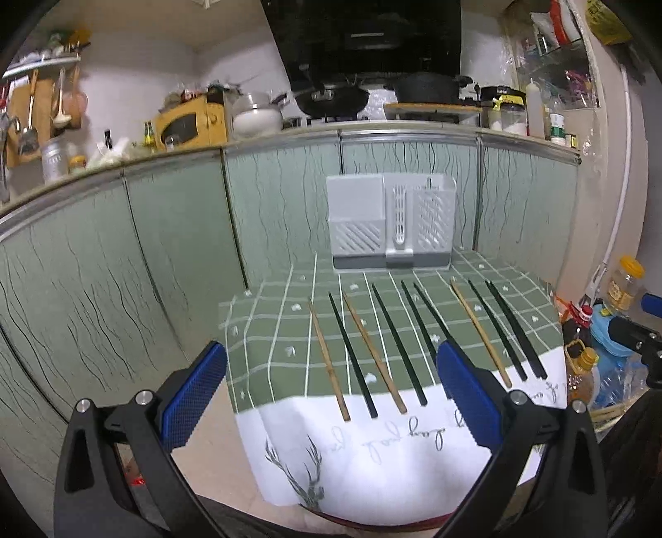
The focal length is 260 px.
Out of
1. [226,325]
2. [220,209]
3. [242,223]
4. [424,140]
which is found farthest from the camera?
[242,223]

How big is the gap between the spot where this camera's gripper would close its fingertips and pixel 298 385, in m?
0.169

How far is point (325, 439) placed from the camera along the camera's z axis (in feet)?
0.686

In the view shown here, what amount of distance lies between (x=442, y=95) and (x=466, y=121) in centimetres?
36.2

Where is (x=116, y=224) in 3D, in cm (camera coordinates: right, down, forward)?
(-52.2, -12.1, 45.1)

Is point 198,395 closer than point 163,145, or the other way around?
point 198,395

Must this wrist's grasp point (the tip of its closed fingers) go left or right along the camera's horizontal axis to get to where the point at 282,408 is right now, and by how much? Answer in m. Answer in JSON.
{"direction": "left", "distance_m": 0.053}

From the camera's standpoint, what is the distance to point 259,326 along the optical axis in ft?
1.205

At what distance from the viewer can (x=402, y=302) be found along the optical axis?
0.396 metres

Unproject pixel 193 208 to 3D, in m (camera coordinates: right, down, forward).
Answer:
(-0.451, -0.217, 0.735)

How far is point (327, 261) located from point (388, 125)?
0.484 meters

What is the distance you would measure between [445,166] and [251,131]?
0.669m

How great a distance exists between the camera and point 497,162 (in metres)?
0.620

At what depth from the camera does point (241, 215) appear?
36.77 inches

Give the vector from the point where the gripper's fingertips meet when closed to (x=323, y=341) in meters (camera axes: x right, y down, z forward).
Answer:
(-0.009, 0.056, 0.203)

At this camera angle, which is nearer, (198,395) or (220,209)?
(198,395)

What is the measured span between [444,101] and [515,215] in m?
0.521

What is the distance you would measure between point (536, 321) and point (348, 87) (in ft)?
3.263

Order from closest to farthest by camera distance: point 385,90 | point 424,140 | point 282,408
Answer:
1. point 282,408
2. point 424,140
3. point 385,90

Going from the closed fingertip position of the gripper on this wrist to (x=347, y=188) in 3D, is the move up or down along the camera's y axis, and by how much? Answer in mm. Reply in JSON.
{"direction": "up", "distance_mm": 190}

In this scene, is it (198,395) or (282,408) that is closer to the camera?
(198,395)

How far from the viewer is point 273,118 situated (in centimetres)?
77.2

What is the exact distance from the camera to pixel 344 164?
76.7cm

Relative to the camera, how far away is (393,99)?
1.073 meters

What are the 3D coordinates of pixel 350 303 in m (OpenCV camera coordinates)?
(0.032, 0.048, 0.405)

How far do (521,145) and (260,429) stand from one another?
38.59 inches

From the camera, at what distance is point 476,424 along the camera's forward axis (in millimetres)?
66
